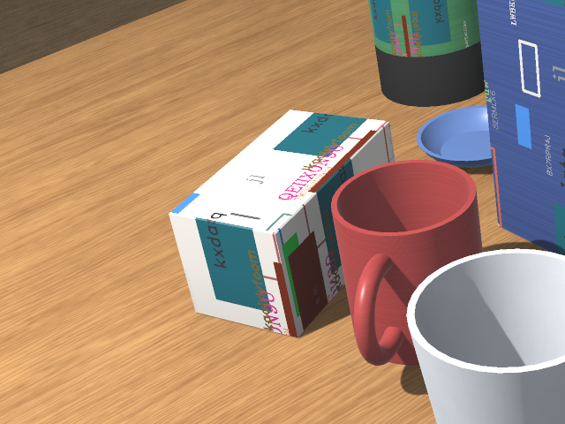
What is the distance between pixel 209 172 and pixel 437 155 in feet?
0.551

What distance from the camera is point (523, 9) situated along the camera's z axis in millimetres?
548

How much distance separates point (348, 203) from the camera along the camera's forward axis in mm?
567

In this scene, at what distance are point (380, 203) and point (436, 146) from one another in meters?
0.166

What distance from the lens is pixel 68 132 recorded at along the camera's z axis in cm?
87.9

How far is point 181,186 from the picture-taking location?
76.4 cm

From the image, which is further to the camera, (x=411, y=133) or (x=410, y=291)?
(x=411, y=133)

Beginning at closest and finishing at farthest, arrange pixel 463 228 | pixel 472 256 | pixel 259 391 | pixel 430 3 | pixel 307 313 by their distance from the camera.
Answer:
pixel 472 256 → pixel 463 228 → pixel 259 391 → pixel 307 313 → pixel 430 3

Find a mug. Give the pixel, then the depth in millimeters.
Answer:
(400, 253), 519 millimeters

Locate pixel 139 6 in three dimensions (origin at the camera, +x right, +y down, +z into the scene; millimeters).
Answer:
(-429, -614, 3250)

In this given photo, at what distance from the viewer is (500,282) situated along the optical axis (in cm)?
44.2

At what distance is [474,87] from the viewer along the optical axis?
79.8cm

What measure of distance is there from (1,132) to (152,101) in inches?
5.05

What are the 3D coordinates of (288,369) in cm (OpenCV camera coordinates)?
(0.3, 8.3, 56.9)

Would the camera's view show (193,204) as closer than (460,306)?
No

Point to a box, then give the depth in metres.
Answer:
(275,221), 0.566 metres

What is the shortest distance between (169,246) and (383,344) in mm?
210

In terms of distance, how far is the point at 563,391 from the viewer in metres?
0.384

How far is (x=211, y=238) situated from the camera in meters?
0.585
